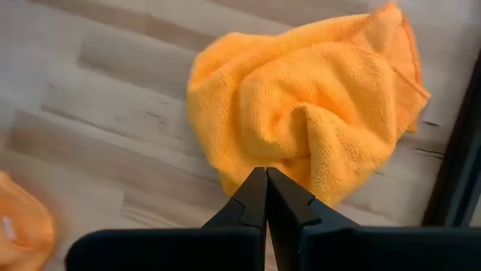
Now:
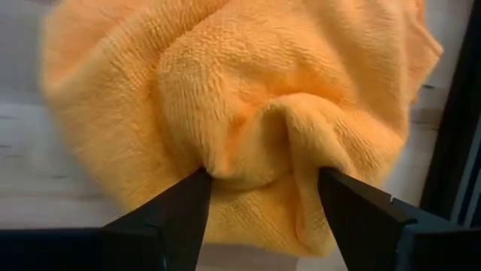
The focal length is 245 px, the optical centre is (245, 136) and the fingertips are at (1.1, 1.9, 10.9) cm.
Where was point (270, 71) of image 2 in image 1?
[300, 91]
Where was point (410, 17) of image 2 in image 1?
[401, 73]
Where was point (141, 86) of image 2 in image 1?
[231, 91]
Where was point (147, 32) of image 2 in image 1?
[240, 66]
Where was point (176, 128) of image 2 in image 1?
[244, 110]
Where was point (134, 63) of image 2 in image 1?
[230, 80]
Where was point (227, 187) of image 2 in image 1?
[270, 153]
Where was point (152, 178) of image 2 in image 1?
[226, 140]
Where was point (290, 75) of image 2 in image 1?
[312, 95]
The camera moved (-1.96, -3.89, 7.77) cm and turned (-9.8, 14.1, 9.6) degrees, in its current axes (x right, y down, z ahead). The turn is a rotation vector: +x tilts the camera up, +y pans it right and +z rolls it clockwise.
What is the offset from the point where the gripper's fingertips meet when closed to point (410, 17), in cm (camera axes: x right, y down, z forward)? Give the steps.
In image 1: (401, 73)
Lens distortion: small
Corrected for the turn = (401, 73) rotated by (9.8, -14.1, -9.6) degrees = (319, 16)
Disparity in x = 319 - 410 = -91 px
Pixels from centre = 319 - 245 = 74 px
Depth = (focal length * move right - pixels from centre * move ahead) / disparity = (245 * (-1.96) - 74 * 7.77) / (-91) = (-480.2 - 574.98) / (-91) = -1055.18 / (-91) = 11.6 cm
Right of the camera ≈ 8.0 cm
Down from the camera ≈ -5.7 cm
From the fingertips = (right, down, depth) - fingertips = (8.0, -5.7, 11.6) - (1.1, 1.9, 10.9) = (6.9, -7.6, 0.7) cm
Between the fingers? no
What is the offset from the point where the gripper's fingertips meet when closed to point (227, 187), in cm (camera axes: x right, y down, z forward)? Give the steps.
In image 1: (270, 153)
Lens distortion: small
Corrected for the turn = (270, 153) rotated by (9.8, -14.1, -9.6) degrees = (208, 112)
Disparity in y = 112 - 187 = -75 px
Pixels from centre = 112 - 136 = -24 px
Depth = (focal length * move down - pixels from centre * move ahead) / disparity = (245 * (-3.89) - (-24) * 7.77) / (-75) = (-953.05 - (-186.48)) / (-75) = -766.57 / (-75) = 10.2 cm
Right of the camera = (x - centre x) * depth / focal length = (227 - 245) * 10.2 / 245 = -0.7 cm
Down from the camera = (y - centre y) * depth / focal length = (187 - 136) * 10.2 / 245 = 2.1 cm
From the fingertips = (right, down, depth) - fingertips = (-0.7, 2.1, 10.2) - (1.1, 1.9, 10.9) = (-1.8, 0.2, -0.7) cm
Between the fingers? yes
